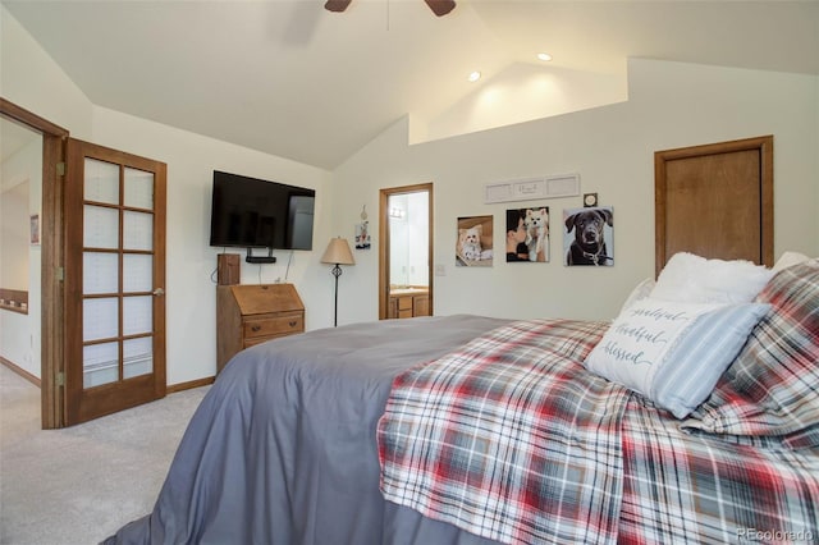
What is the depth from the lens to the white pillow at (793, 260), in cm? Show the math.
Edge pixels: (772, 270), (809, 257)
Actual span across the line of sight ≈ 12.7 cm
Apparent span = √((809 - 772)² + (270 - 257)²) = 39 px
Focal length ≈ 400 px
Distance from the camera = focal length × actual span / apparent span = 400 × 12.7 / 39 = 130.3 cm
